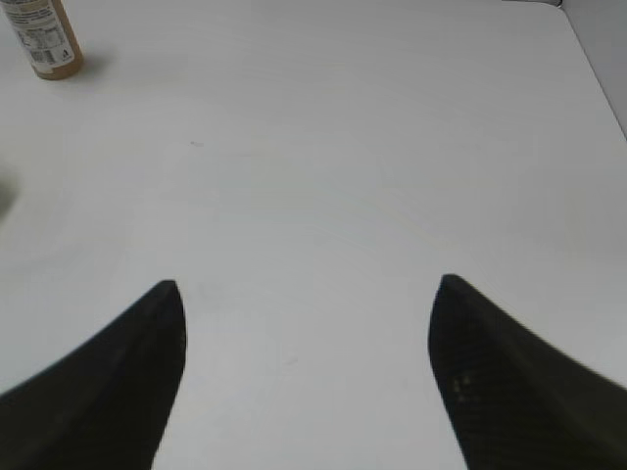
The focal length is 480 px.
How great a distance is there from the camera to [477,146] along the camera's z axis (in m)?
0.449

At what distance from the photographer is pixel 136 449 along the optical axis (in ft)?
0.292

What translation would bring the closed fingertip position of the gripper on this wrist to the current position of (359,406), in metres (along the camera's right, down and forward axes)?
(0.029, 0.094, 0.184)

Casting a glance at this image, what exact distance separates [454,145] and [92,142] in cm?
33.4

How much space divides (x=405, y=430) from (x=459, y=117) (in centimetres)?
30.1

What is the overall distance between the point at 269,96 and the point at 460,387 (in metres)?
0.422

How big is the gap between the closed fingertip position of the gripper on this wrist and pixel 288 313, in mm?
227

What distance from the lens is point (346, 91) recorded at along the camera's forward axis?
49.5 centimetres

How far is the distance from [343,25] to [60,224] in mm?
377

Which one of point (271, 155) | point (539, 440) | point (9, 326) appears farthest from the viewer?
point (271, 155)

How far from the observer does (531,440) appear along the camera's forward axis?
7.6 centimetres

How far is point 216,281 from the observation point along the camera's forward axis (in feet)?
1.173

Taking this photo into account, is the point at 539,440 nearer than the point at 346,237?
Yes

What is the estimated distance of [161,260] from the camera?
36.7 centimetres

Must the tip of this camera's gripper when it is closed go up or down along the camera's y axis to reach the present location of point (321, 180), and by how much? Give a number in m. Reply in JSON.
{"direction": "up", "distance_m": 0.057}

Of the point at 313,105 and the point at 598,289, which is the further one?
the point at 313,105

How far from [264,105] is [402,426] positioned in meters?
0.319

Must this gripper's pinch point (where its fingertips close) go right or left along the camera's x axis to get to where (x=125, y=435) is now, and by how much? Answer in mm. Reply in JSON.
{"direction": "left", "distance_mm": 31}

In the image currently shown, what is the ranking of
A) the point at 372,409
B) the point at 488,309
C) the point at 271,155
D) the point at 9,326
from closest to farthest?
the point at 488,309 < the point at 372,409 < the point at 9,326 < the point at 271,155

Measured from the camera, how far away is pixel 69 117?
46.4 centimetres

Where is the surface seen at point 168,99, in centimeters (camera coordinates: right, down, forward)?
(-14.6, -11.8, 48.2)

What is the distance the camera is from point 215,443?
291 mm

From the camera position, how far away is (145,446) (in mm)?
93

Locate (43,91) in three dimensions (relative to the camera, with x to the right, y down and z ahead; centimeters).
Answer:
(-27.3, -12.6, 48.7)

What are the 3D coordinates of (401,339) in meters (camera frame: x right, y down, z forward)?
(0.059, 0.084, 0.332)

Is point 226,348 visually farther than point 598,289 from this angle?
No

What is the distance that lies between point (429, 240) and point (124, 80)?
1.144 ft
